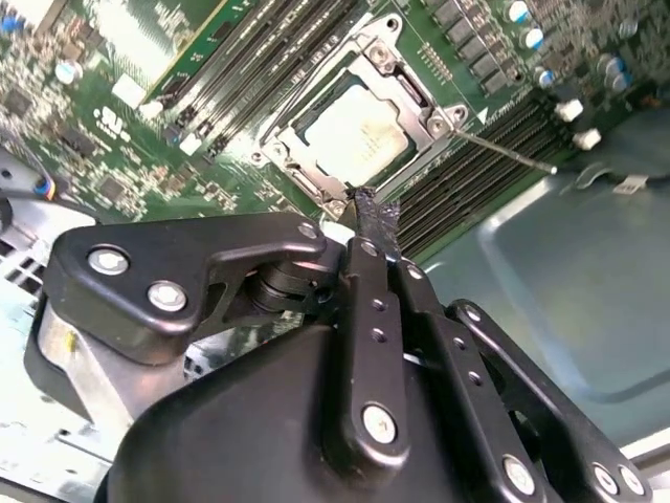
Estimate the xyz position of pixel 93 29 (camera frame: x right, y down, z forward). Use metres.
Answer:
(-0.112, -0.102, 0.191)

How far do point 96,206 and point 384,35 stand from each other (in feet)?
0.605

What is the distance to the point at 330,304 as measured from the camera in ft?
0.356

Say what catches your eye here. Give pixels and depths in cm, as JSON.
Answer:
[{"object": "cpu", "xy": [351, 135], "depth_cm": 21.2}]

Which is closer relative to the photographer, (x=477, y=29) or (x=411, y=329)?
(x=411, y=329)

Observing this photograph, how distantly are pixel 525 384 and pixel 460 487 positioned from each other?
0.043 meters

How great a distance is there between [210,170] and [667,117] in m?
0.231

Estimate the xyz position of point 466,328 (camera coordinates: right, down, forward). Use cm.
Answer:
(3.3, 1.9, 10.2)

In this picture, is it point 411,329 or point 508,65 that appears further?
point 508,65

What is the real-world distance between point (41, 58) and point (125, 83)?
3.9cm

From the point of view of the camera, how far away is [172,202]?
0.787 ft

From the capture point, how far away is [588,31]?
195 mm

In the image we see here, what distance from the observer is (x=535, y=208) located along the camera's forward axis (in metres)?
0.231

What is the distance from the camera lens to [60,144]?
22.0 cm

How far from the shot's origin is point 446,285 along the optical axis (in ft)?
0.785

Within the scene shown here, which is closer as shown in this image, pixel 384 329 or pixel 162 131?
pixel 384 329

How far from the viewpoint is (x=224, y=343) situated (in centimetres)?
32.7

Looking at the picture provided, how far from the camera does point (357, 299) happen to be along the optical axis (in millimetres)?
91
